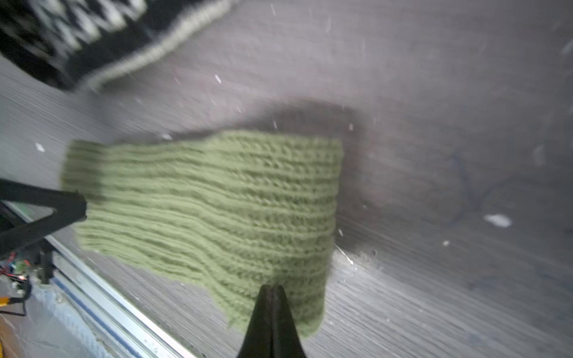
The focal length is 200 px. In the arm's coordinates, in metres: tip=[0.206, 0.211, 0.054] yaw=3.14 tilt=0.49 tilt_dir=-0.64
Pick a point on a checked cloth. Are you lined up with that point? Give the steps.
Checked cloth: pixel (77, 30)
Spot straight below the gripper: (306, 248)
Error right in the picture: about -0.146 m
Error up in the picture: about 0.133 m
Picture right, in the arm's axes = (cos(yaw), sin(yaw)) = (cos(3.14), sin(3.14)) = (-1.000, 0.002)
Picture up, in the arm's axes = (-sin(yaw), cos(yaw)) = (-0.002, -1.000)
Move = error right * picture right + error up * picture up = -0.146 * (-1.000, 0.002) + 0.133 * (-0.002, -1.000) = (0.146, -0.133) m
New position = tip + move = (0.206, 0.211) + (0.146, -0.133) = (0.352, 0.078) m
Distance to move = sqrt(0.146^2 + (-0.133)^2) = 0.197 m
Lined up (within 0.02 m)? 0.197 >= 0.02, so no
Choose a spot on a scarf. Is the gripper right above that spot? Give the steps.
Scarf: pixel (217, 201)
Spot straight below the gripper: (306, 248)
Error right in the picture: about -0.042 m
Error up in the picture: about 0.036 m
Picture right, in the arm's axes = (cos(yaw), sin(yaw)) = (cos(3.14), sin(3.14)) = (-1.000, 0.002)
Picture up, in the arm's axes = (-sin(yaw), cos(yaw)) = (-0.002, -1.000)
Move = error right * picture right + error up * picture up = -0.042 * (-1.000, 0.002) + 0.036 * (-0.002, -1.000) = (0.042, -0.036) m
New position = tip + move = (0.206, 0.211) + (0.042, -0.036) = (0.248, 0.175) m
Distance to move = sqrt(0.042^2 + (-0.036)^2) = 0.055 m
Lined up (within 0.02 m)? 0.055 >= 0.02, so no
